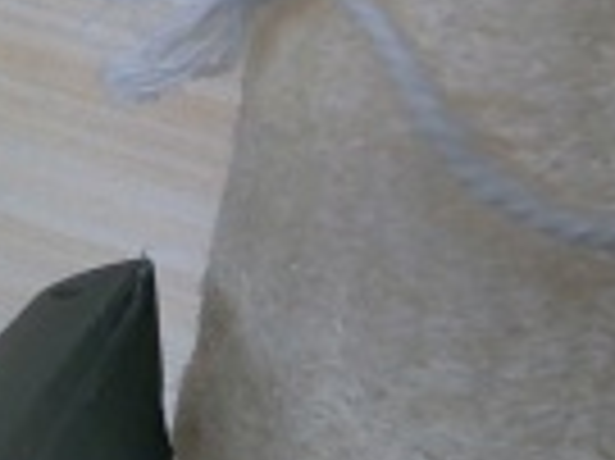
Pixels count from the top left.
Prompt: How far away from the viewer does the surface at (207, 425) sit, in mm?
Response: approximately 88 millimetres

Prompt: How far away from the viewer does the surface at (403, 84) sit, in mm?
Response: approximately 74 millimetres

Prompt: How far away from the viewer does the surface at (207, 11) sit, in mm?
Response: approximately 144 millimetres

